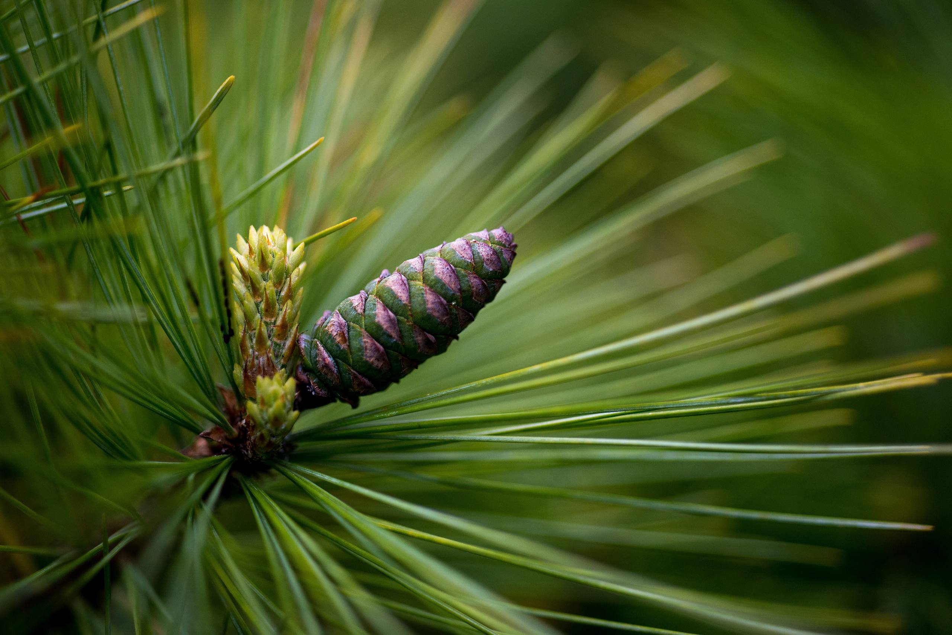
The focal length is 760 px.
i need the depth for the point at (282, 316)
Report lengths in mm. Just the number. 101
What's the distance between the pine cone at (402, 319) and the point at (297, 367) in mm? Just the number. 19
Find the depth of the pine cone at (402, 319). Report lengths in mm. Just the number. 95
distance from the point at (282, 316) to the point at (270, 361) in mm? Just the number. 6
